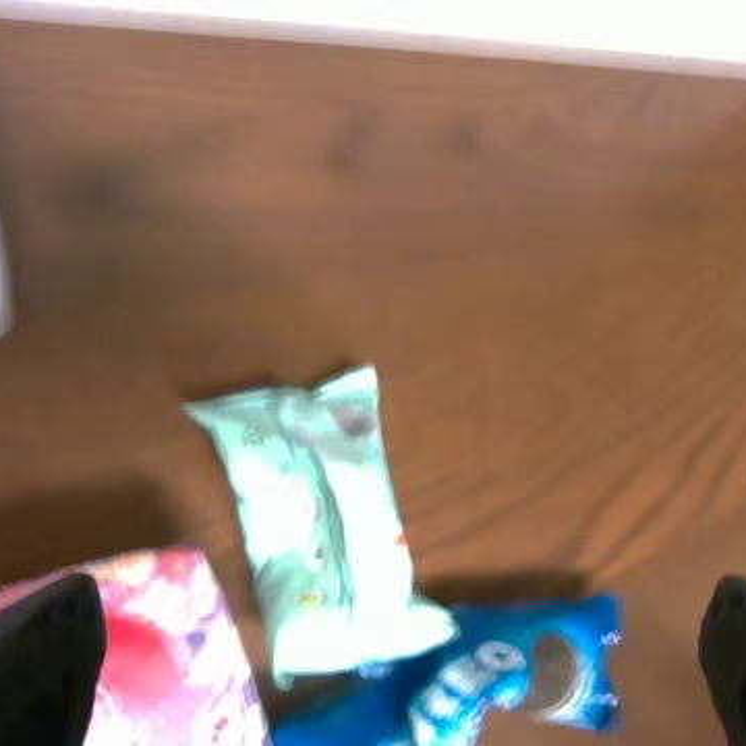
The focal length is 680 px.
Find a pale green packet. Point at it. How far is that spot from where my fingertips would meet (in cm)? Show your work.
Where the fingertips would meet: pixel (391, 612), depth ≈ 9.5 cm
Pale green packet: pixel (299, 444), depth ≈ 25.1 cm
Ahead = object depth − fingertip depth = 25.1 − 9.5 = 15.6 cm
Right of the fingertips ≈ -3.6 cm
Down from the fingertips ≈ -0.8 cm
Total distance = √(ahead² + right² + down²) = √(15.6² + (-3.6)² + (-0.8)²) = 16.0 cm
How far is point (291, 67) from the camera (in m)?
0.363
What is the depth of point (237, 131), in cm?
33.3
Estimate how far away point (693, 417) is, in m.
0.412
